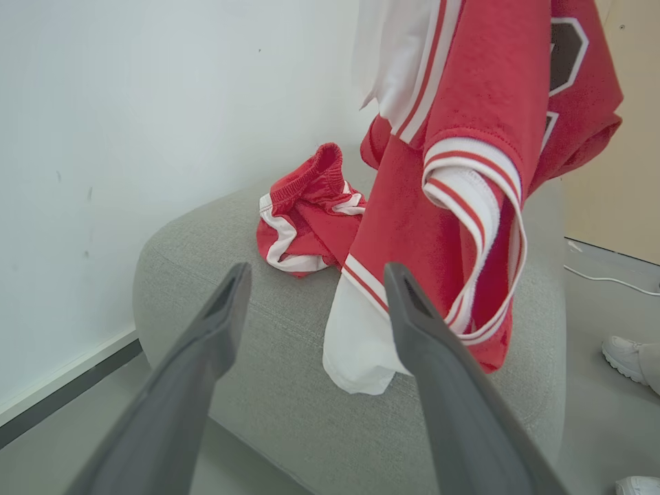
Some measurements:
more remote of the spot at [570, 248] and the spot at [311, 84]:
The spot at [570, 248]
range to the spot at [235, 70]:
0.626m
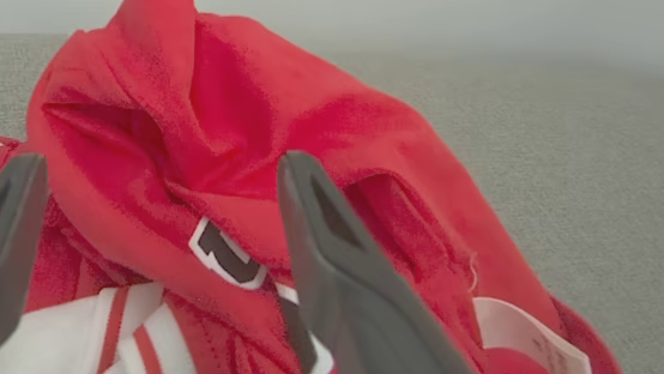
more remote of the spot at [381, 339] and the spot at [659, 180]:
The spot at [659, 180]
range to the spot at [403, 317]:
0.082m
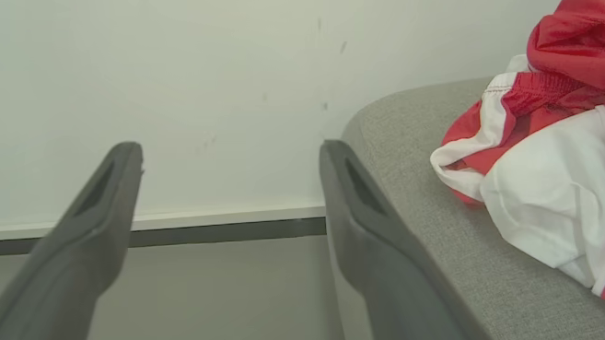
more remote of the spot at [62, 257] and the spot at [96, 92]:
The spot at [96, 92]
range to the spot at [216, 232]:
0.786m
